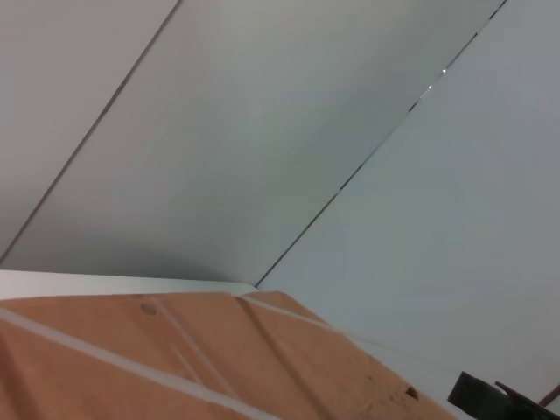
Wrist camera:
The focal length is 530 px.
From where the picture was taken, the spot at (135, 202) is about 65 centimetres away.
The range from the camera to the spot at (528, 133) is 66 centimetres.
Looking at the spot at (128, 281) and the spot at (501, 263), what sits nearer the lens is the spot at (128, 281).
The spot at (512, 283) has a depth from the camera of 66 centimetres.
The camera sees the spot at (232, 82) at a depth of 61 centimetres.
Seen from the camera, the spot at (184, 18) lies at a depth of 55 centimetres.
